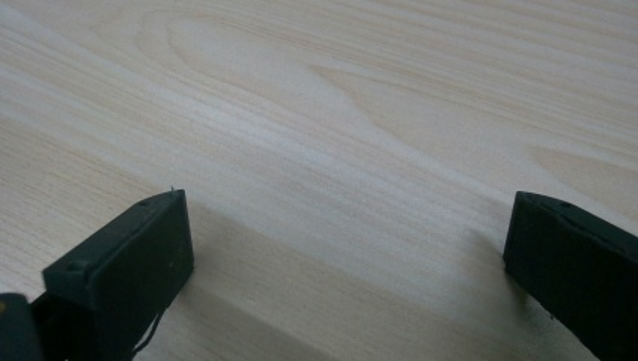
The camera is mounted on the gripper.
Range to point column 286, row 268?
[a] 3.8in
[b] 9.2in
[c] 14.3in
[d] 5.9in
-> [a] 3.8in
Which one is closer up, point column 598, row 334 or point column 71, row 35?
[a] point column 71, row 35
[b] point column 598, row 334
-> [b] point column 598, row 334
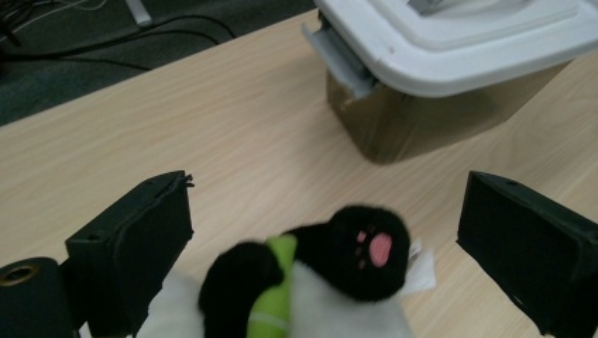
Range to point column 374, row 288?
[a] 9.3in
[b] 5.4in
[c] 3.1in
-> [b] 5.4in
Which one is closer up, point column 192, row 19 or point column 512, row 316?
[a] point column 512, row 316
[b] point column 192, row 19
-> [a] point column 512, row 316
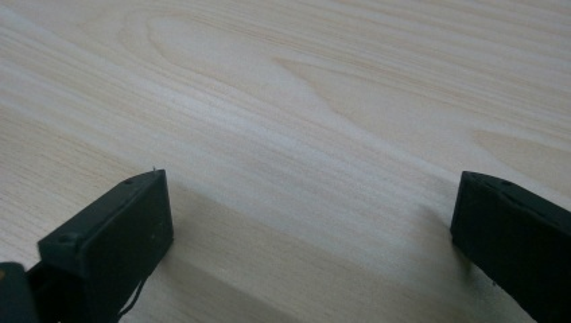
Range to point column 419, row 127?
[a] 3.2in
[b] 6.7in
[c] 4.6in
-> [c] 4.6in
